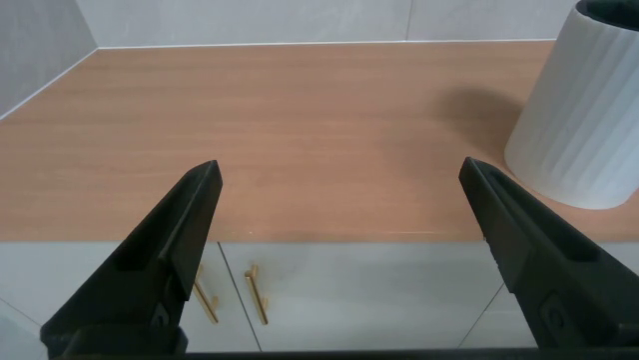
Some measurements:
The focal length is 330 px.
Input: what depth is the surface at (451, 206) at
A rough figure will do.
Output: 408 millimetres
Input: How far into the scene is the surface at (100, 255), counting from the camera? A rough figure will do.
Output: 404 millimetres
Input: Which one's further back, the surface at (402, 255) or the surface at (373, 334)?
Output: The surface at (373, 334)
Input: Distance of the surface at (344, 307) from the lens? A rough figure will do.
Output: 542 millimetres
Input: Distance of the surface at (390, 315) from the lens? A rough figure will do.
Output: 572 millimetres
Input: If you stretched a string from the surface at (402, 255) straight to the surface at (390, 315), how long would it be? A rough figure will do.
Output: 211 millimetres
